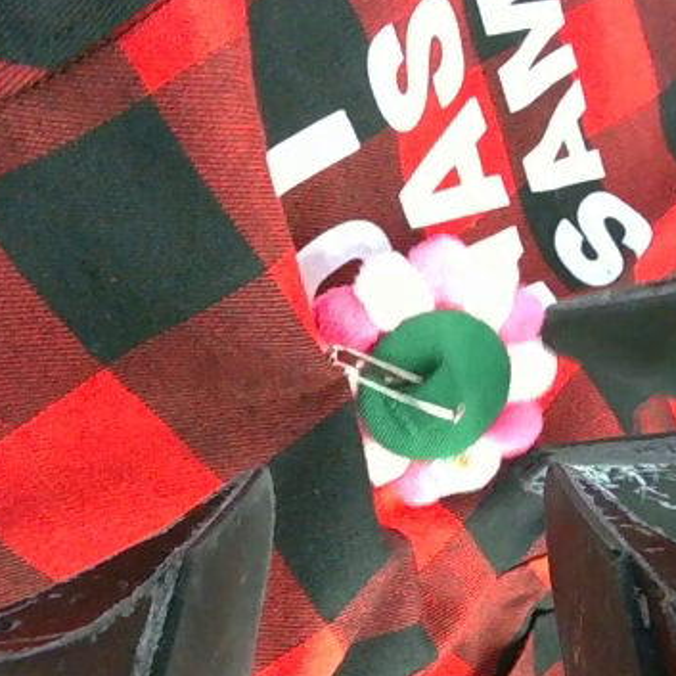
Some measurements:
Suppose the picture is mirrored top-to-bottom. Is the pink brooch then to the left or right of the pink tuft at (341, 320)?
right
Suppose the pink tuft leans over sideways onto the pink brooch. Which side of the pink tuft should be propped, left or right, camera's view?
right
